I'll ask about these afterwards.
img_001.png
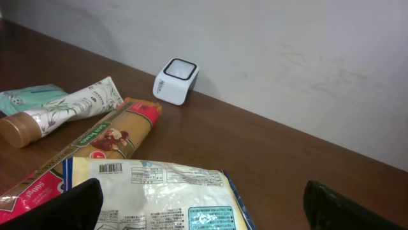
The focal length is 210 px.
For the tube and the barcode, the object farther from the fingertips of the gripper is the tube.
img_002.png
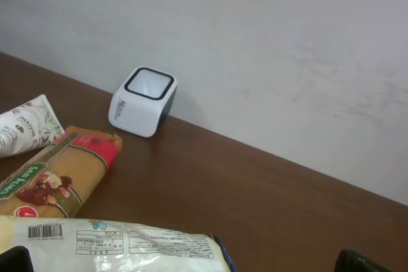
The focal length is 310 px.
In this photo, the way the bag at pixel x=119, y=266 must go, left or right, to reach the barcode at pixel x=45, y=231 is left.
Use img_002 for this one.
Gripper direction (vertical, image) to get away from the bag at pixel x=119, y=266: up.
